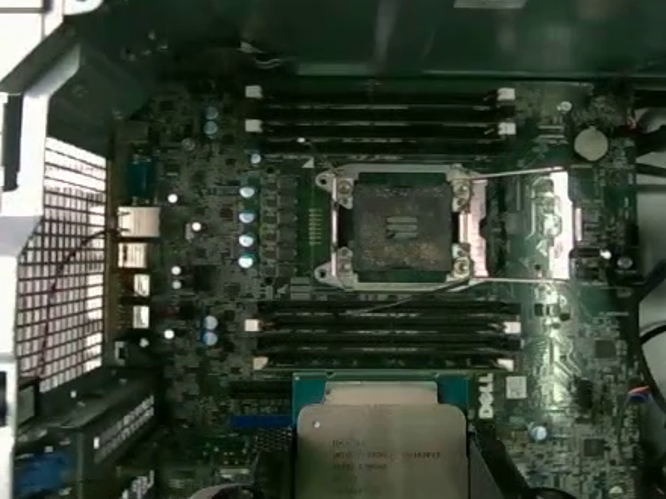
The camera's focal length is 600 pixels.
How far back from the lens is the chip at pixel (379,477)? About 6.0 inches.
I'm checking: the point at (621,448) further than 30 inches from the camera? No.
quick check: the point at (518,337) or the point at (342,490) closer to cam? The point at (342,490).
